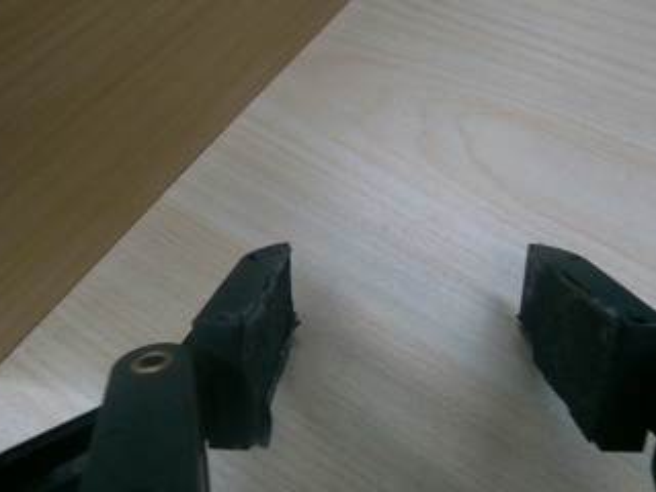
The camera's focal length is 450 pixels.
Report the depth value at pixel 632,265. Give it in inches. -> approx. 4.3 in
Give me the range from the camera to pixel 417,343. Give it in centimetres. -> approx. 10.5 cm
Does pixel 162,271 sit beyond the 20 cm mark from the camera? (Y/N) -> N
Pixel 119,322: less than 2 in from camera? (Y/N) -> N
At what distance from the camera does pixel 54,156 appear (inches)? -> approx. 3.9 in
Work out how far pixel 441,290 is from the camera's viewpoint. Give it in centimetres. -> approx. 11.0 cm
